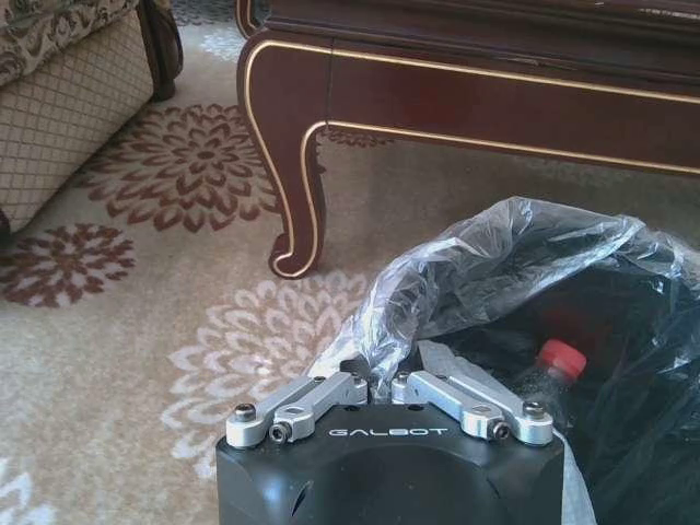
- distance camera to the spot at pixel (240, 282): 77 centimeters.
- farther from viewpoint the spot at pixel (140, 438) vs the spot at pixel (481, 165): The spot at pixel (481, 165).
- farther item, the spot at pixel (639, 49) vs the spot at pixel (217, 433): The spot at pixel (217, 433).
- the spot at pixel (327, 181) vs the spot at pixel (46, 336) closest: The spot at pixel (46, 336).
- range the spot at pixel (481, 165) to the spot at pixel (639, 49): 68 centimeters.
